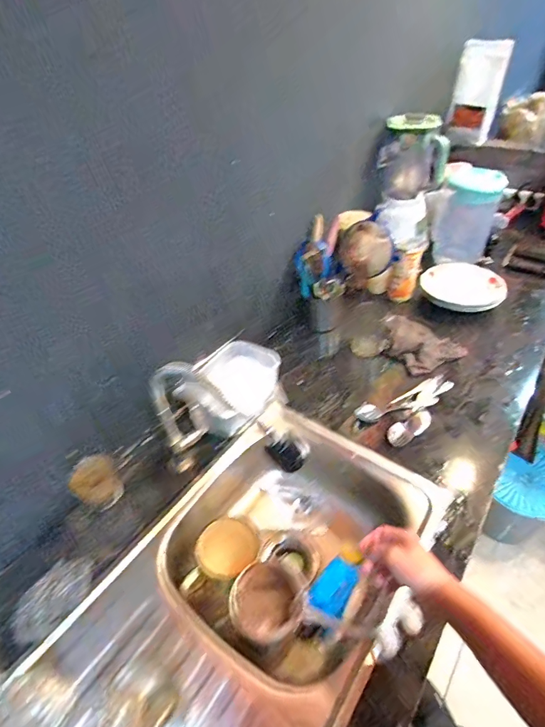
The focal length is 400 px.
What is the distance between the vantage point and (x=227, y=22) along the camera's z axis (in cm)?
83.5

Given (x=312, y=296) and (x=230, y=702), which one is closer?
(x=230, y=702)

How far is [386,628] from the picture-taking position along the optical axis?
0.546 metres

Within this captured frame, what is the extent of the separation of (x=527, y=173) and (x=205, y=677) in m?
1.828

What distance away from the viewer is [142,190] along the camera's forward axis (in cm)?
87.1

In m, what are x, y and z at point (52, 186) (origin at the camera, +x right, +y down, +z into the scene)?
(-0.434, -0.349, 0.779)

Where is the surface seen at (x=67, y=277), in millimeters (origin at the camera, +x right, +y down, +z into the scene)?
(-414, -175, 801)

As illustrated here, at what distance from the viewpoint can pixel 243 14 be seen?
2.743 feet

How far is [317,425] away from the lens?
81.2cm

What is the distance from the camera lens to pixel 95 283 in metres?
0.831

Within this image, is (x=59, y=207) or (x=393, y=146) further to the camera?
(x=393, y=146)

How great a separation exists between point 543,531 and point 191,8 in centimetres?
199.1

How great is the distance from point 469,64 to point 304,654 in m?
1.758

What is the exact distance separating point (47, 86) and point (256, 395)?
72.6cm

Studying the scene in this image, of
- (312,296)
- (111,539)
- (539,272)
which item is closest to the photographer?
(111,539)

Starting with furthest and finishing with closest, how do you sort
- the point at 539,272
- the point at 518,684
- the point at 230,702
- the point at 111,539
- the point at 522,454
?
the point at 522,454
the point at 539,272
the point at 111,539
the point at 230,702
the point at 518,684

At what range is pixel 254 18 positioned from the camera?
0.872 meters

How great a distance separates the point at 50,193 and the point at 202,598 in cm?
81.7

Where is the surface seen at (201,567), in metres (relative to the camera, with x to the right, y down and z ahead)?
(-0.118, 0.339, 0.657)

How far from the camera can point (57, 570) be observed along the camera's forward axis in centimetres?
59.8

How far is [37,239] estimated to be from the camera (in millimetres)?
770

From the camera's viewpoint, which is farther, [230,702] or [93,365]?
[93,365]

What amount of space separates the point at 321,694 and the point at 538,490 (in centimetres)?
119.1
